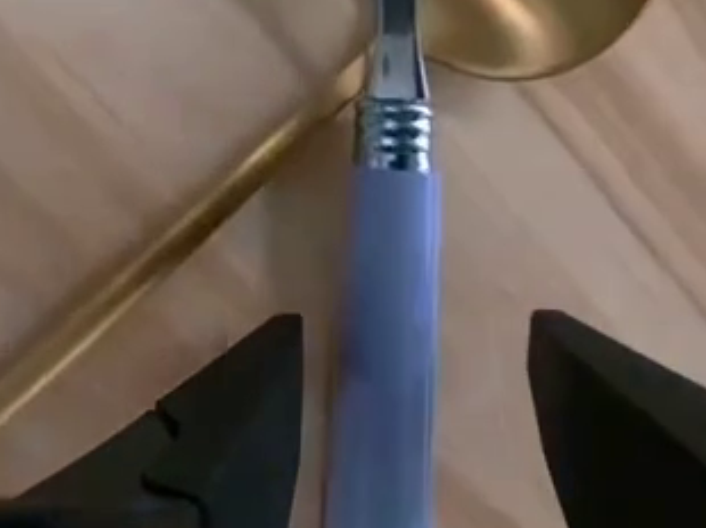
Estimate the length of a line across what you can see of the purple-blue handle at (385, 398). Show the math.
Physical size ≈ 1.5 cm
Endpoints: (336, 396), (434, 400)
Size in the image = √((434 − 336)² + (400 − 396)²) = 98 px
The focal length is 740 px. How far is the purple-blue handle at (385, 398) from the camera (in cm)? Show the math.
Distance = focal length × physical size / size in the image = 740 × 1.5 / 98 = 11.3 cm
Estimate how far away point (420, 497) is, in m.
0.12
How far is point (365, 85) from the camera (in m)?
0.11
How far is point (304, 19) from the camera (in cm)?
11.0
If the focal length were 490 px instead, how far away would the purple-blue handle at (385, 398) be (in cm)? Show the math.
Distance = focal length × physical size / size in the image = 490 × 1.5 / 98 = 7.5 cm
